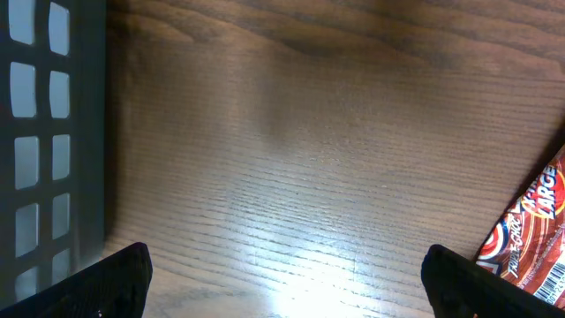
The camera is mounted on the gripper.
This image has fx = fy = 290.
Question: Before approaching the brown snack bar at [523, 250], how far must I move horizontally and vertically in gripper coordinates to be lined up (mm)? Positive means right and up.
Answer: +161, -67

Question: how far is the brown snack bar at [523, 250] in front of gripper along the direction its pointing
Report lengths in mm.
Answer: 74

